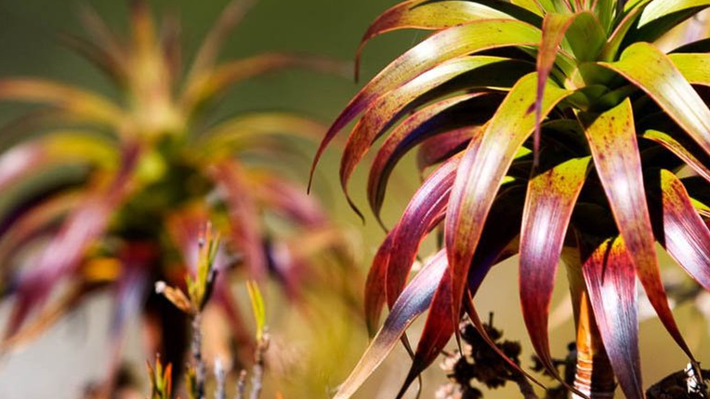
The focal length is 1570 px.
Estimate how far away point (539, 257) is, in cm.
71.0
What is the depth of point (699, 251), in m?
0.73
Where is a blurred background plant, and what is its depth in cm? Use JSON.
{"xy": [139, 199], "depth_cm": 128.8}
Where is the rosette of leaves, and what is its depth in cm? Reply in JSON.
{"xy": [602, 139], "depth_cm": 72.4}
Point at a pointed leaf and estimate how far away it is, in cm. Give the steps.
Position in the image: (631, 205)
Edges: (603, 113), (690, 358)
Apparent size = √((690 - 603)² + (358 - 113)²) = 260 px
Physical size ≈ 11.7 cm
Distance = focal length × physical size / apparent size = 1570 × 11.7 / 260 = 70.7 cm
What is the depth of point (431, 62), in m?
0.76
